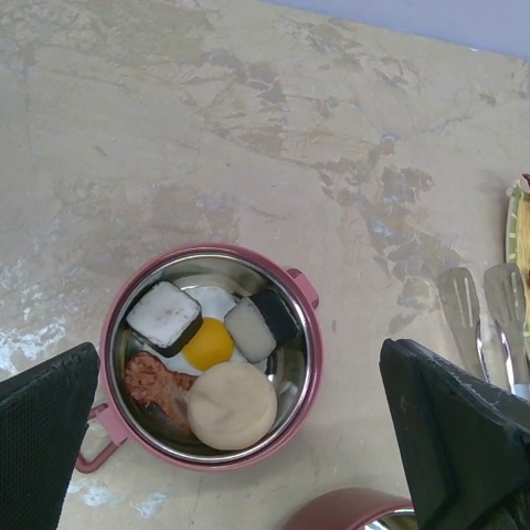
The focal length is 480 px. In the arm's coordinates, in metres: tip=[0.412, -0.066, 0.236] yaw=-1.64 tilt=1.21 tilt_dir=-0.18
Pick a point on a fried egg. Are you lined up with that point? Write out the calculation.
Fried egg: at (209, 350)
Where the gripper would land, going straight down: (175, 397)
Error right in the picture ~ 0.022 m
Error up in the picture ~ 0.034 m
Picture right, in the arm's axes = (cos(yaw), sin(yaw)) = (cos(-1.64), sin(-1.64)) = (-0.069, -0.998)
Picture up, in the arm's axes = (-sin(yaw), cos(yaw)) = (0.998, -0.069)
Move = error right * picture right + error up * picture up = 0.022 * (-0.069, -0.998) + 0.034 * (0.998, -0.069) = (0.032, -0.024) m
Goal = tip + move = (0.412, -0.066) + (0.032, -0.024) = (0.444, -0.090) m
Distance to move = sqrt(0.032**2 + (-0.024)**2) = 0.040 m
Lined up (within 0.02 m)? 0.040 >= 0.02, so no
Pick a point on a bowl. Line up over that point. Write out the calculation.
Bowl: at (222, 265)
Where the gripper would land, going straight down: (175, 397)
Error right in the picture ~ 0.024 m
Error up in the picture ~ 0.090 m
Picture right, in the arm's axes = (cos(yaw), sin(yaw)) = (cos(-1.64), sin(-1.64)) = (-0.069, -0.998)
Picture up, in the arm's axes = (-sin(yaw), cos(yaw)) = (0.998, -0.069)
Move = error right * picture right + error up * picture up = 0.024 * (-0.069, -0.998) + 0.090 * (0.998, -0.069) = (0.088, -0.030) m
Goal = tip + move = (0.412, -0.066) + (0.088, -0.030) = (0.500, -0.096) m
Distance to move = sqrt(0.088**2 + (-0.030)**2) = 0.093 m
Lined up before moving (within 0.02 m)? 0.093 >= 0.02, so no
